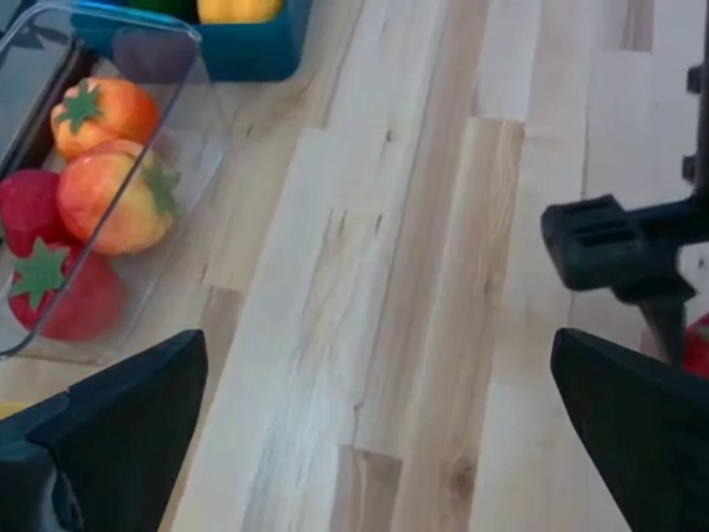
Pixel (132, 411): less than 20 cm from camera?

Yes.

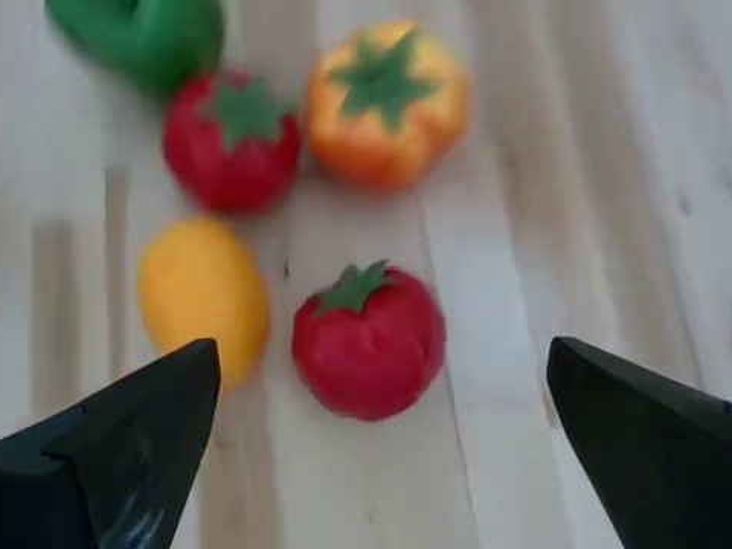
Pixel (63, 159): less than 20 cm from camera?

No.

